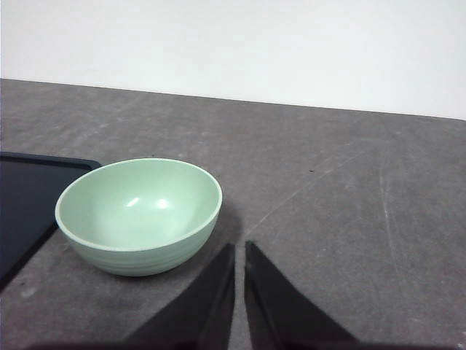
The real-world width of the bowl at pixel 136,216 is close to 123 mm.
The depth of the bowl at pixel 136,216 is 349 mm.
